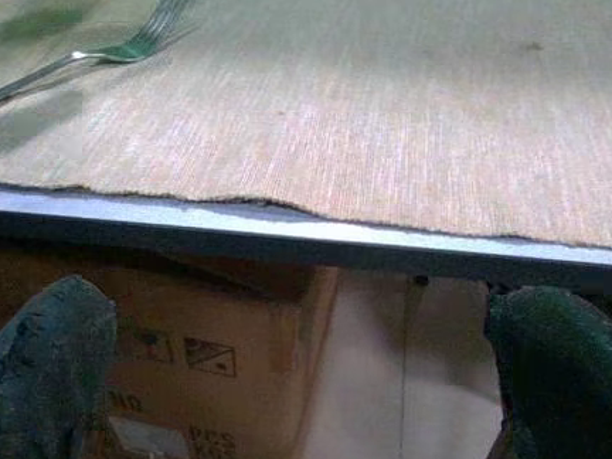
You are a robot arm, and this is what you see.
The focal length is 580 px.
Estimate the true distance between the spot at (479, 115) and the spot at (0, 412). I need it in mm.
Approximately 283 mm.
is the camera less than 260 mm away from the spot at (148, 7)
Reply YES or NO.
NO.
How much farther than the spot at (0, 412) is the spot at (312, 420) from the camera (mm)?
Approximately 811 mm.
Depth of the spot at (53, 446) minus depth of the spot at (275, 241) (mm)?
Approximately -169 mm.
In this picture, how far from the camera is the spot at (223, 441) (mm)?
Approximately 650 mm.
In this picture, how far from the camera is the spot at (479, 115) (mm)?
Approximately 304 mm.
